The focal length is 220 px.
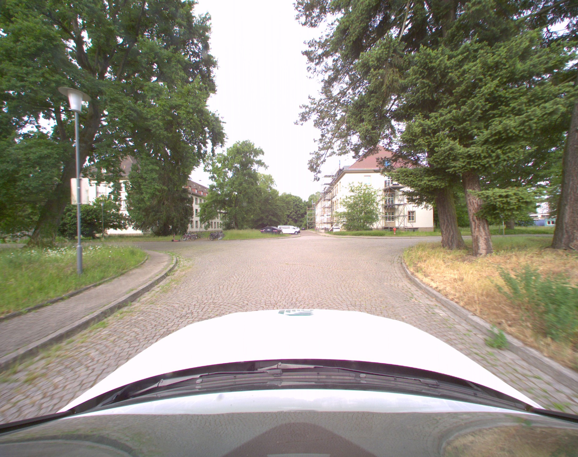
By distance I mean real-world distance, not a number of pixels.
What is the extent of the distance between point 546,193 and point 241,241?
22.9 metres

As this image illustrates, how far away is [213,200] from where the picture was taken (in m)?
48.0

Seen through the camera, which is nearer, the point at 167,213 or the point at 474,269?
the point at 474,269

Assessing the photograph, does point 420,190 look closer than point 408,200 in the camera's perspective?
Yes

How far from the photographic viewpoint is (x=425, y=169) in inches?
302

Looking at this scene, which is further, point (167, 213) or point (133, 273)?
point (167, 213)

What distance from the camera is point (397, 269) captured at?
7.81 meters

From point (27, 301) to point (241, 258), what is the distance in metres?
7.12

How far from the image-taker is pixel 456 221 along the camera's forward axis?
29.8 feet

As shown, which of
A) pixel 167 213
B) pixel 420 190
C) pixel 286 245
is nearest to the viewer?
pixel 420 190

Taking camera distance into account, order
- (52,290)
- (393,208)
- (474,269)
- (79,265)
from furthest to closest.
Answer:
(393,208), (79,265), (474,269), (52,290)

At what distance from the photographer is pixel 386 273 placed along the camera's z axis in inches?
275

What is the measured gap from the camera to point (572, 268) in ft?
15.9

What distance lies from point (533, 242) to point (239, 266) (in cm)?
1100

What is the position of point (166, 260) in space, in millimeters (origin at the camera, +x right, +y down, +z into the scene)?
(-6537, 1679, 11188)

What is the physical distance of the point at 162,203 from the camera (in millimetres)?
36801

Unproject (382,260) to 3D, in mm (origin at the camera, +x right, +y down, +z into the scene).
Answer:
(4126, 1512, 10024)

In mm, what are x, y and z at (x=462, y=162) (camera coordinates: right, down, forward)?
(5153, -1951, 6576)

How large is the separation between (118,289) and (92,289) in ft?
2.09

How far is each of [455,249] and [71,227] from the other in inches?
1648

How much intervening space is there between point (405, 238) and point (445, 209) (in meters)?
16.3

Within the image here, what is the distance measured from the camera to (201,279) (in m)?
6.73

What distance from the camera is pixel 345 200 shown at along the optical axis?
42.3 metres
